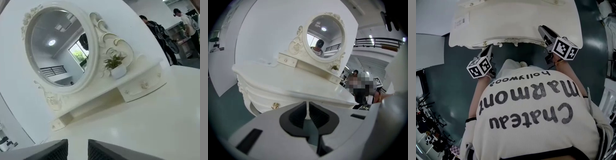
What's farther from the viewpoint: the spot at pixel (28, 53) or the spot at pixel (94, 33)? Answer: I think the spot at pixel (28, 53).
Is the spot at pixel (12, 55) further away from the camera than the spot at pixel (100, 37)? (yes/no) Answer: yes
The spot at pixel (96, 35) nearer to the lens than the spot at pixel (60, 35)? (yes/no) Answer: yes
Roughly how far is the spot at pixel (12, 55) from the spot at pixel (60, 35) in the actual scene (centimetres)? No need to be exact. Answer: Looks like 60 cm.
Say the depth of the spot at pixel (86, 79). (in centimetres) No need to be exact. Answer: The spot at pixel (86, 79) sits about 44 cm away.
